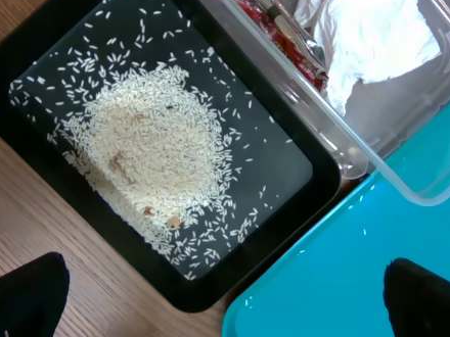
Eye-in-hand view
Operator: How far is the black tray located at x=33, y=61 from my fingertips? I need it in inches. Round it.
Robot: 11
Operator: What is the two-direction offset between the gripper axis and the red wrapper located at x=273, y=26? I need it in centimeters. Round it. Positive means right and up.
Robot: 4, 5
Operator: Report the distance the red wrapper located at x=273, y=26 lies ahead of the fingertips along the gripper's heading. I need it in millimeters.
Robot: 207
